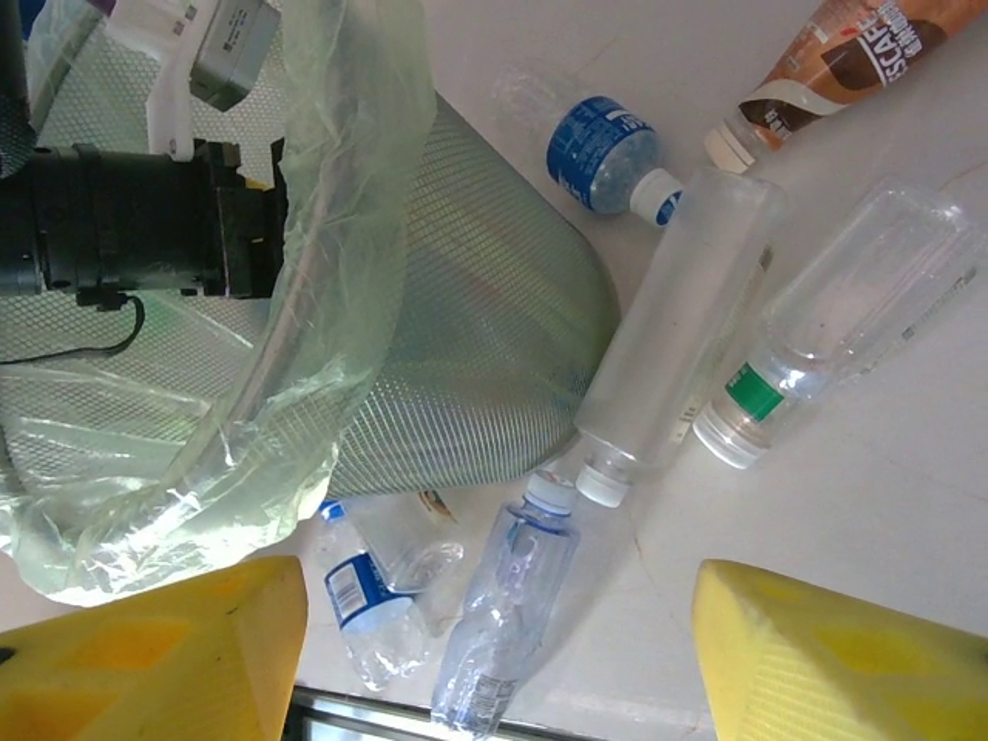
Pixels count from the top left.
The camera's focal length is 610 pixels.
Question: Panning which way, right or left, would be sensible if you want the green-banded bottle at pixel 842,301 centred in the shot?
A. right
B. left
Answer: A

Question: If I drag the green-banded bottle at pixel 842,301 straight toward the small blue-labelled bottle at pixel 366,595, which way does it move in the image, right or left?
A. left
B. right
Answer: A

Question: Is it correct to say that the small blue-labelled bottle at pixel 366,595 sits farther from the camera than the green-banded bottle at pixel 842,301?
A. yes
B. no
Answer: A

